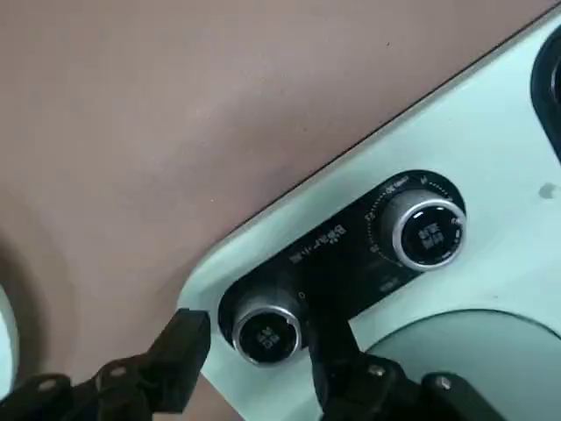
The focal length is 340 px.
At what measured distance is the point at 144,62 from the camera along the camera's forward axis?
19.2 centimetres

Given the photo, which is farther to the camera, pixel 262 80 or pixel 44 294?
pixel 44 294

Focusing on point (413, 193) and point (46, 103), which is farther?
point (46, 103)

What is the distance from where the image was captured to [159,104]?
198 millimetres

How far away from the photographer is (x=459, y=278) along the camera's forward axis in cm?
16.8

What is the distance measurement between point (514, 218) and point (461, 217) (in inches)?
1.70

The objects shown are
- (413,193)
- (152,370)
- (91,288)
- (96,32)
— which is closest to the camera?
(152,370)

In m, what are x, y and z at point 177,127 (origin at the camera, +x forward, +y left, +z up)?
(0.201, 0.063, 0.051)

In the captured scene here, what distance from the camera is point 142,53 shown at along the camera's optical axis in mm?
191

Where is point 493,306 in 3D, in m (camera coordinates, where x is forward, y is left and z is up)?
(0.172, -0.108, -0.047)

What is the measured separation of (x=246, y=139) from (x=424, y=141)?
0.331 ft

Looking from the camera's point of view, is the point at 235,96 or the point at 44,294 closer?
the point at 235,96

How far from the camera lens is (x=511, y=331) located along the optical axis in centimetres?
15.8

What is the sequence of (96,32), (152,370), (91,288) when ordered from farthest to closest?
(91,288) > (96,32) > (152,370)

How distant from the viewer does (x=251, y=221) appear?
0.172 m

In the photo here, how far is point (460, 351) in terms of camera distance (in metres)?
0.148

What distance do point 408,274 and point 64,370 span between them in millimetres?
244

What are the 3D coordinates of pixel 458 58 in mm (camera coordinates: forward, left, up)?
(195, -102, 90)

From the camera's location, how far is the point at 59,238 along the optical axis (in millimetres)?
216

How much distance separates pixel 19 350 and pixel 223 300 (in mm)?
176

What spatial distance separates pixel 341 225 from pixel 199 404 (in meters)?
0.186

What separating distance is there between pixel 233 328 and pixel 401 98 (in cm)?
15.9

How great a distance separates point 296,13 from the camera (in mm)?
188
